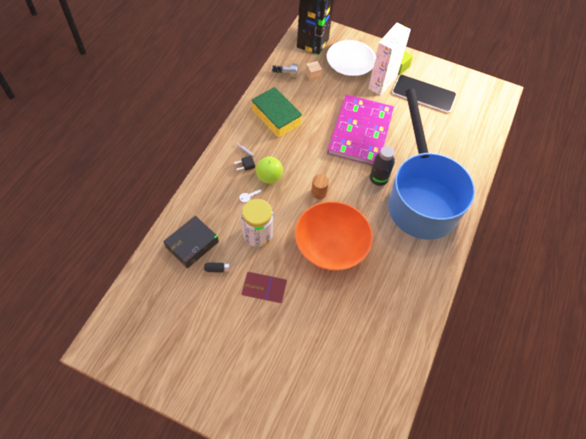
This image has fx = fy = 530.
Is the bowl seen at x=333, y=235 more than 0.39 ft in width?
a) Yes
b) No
a
